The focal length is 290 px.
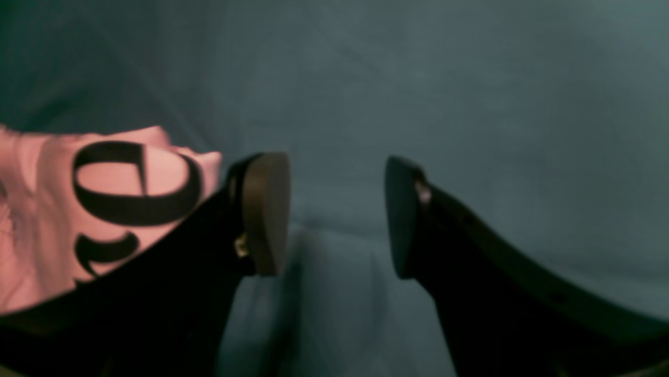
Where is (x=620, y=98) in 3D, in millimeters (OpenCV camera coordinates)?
(155, -49, 153)

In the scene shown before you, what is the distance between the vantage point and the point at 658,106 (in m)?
0.148

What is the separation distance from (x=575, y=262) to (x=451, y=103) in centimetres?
10.8

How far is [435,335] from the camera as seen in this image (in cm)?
15.8

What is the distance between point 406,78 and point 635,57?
0.405 feet

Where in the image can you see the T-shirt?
(47, 220)

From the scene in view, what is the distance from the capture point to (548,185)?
15.5 centimetres

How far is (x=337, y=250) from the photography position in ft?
0.586

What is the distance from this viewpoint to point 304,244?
184 millimetres

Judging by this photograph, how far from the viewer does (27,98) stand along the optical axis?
0.846 feet

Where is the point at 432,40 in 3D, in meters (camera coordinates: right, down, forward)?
(0.062, -0.095, 0.182)

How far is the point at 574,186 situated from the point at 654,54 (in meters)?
0.086

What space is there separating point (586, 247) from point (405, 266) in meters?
0.121

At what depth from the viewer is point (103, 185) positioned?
0.138m

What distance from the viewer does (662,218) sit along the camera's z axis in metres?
0.141

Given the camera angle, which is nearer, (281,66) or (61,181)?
(61,181)
